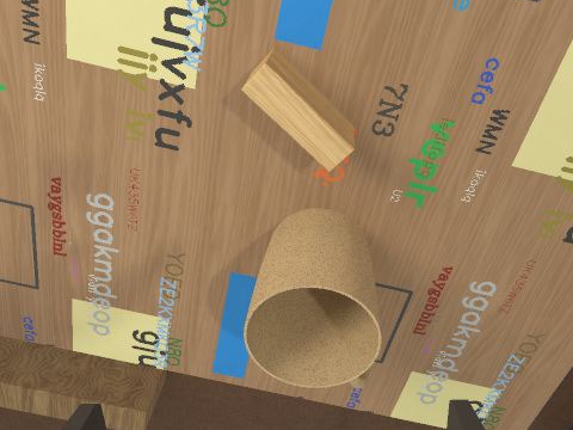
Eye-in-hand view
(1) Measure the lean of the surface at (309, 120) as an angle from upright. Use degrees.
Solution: 90
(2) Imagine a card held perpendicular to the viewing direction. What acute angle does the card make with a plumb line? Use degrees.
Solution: 60
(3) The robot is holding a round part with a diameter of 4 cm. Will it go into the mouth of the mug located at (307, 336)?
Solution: yes
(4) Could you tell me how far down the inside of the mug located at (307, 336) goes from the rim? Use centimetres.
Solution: 11
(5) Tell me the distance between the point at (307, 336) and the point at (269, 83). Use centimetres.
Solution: 20
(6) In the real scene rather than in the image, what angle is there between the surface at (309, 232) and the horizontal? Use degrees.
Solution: 87
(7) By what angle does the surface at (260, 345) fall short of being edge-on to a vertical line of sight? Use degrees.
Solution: 0
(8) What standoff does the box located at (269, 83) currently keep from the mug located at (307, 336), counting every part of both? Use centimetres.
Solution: 5
